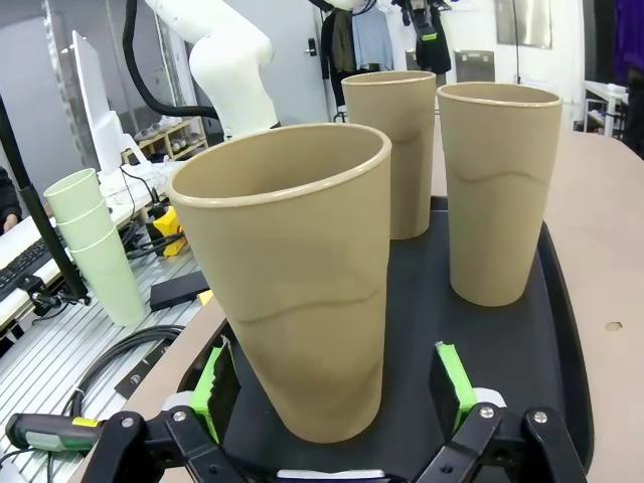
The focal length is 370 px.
What's the camera's distance to the spot at pixel <551, 323>? Measure in mm. A rough figure will do. Use a full sentence. The camera sees the spot at pixel <551, 323> at a depth of 233mm.
what is distance between the spot at pixel <325, 321> and the spot at pixel <353, 51>
Measure in mm. A rough figure will do. Use a full sentence. The real-world distance between the spot at pixel <325, 321> and the spot at pixel <353, 51> is approximately 3627mm.
Please estimate how far the spot at pixel <312, 263> lies from the spot at pixel <581, 28>. Measure in mm. A rough figure will do. Use a full sentence. In the real scene, the spot at pixel <312, 263> and the spot at pixel <581, 28> are separated by 4125mm, point to point.
Determine the distance from the spot at pixel <460, 336> to the spot at pixel <551, 323>. Measure in mm. A rough figure will do. Use a full sentence. The vector from the spot at pixel <460, 336> to the spot at pixel <551, 323> has a length of 73mm.
